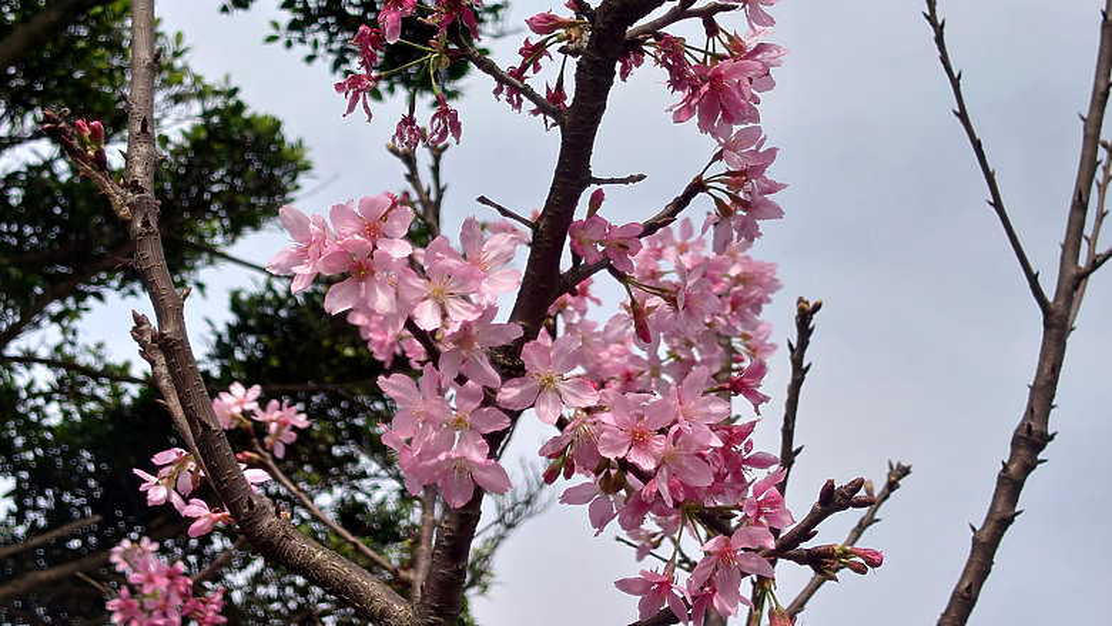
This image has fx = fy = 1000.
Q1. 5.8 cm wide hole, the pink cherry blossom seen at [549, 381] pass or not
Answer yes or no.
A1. yes

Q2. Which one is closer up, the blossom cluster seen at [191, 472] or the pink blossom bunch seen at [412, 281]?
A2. the pink blossom bunch

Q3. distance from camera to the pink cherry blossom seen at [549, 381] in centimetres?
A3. 35.5 cm

